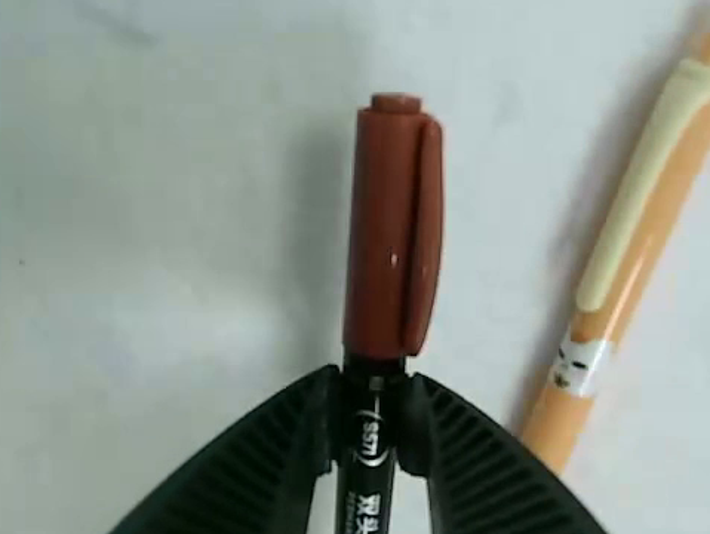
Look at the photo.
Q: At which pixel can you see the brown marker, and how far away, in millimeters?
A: column 389, row 233, 117mm
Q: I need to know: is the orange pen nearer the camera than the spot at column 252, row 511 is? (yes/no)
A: no
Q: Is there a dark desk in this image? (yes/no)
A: no
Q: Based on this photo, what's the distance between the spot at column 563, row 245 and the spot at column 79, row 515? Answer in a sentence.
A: The spot at column 79, row 515 lies at a distance from the spot at column 563, row 245 of about 143mm.
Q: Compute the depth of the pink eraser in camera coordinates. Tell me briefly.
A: I don't see a pink eraser.
